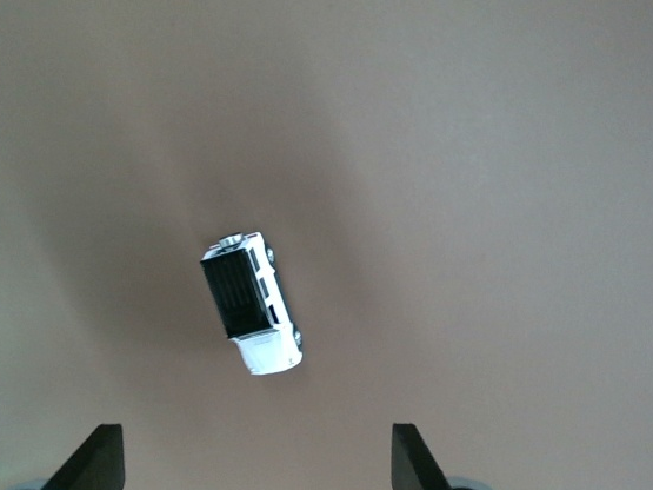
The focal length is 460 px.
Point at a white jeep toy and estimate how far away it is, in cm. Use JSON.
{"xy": [238, 265], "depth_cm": 36.6}
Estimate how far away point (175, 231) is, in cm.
42.2
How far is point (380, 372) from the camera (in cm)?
41.2
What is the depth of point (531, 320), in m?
0.37
